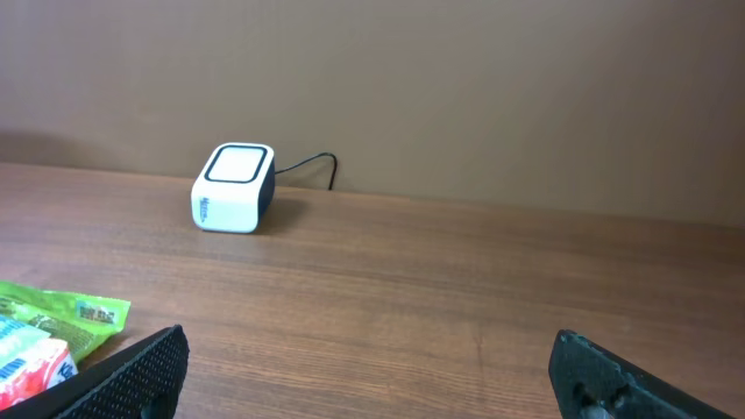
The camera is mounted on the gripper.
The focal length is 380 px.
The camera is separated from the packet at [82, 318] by 323 mm.
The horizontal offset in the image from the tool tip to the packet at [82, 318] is 249 mm to the left.
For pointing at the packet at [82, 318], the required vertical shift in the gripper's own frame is down.
